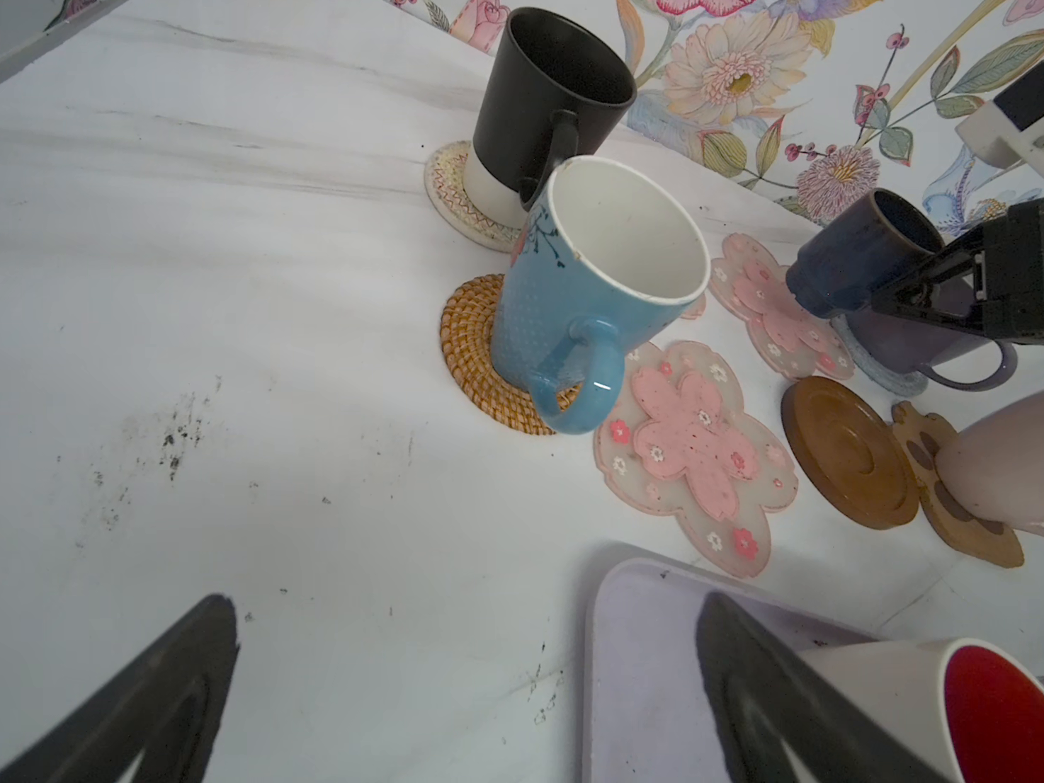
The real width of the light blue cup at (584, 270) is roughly 68 mm.
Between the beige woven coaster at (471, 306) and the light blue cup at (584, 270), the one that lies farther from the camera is the beige woven coaster.
